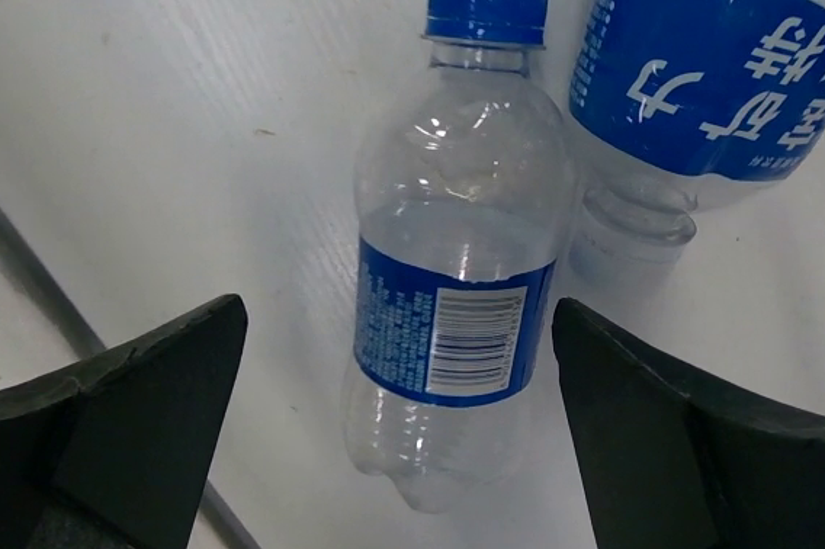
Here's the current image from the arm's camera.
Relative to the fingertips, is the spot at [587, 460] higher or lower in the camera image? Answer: lower
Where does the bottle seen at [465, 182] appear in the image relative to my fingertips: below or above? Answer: above
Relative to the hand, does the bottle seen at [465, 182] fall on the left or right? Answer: right
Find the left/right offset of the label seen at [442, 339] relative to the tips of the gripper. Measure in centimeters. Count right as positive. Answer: 1.2
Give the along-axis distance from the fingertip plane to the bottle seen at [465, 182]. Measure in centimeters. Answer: 2.4
